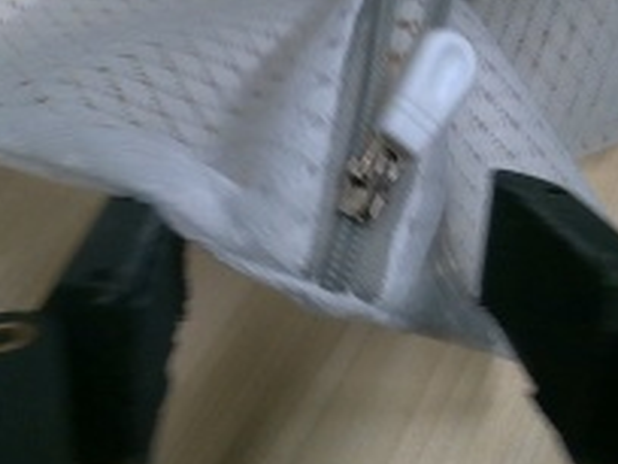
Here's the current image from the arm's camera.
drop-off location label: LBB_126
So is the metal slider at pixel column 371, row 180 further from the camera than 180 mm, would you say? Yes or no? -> no
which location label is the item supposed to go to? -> it should go to LBB_126.
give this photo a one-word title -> zipper
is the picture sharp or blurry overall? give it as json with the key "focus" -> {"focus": "blurry"}
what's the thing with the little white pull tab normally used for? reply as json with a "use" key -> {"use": "opening and closing a bag or pouch"}
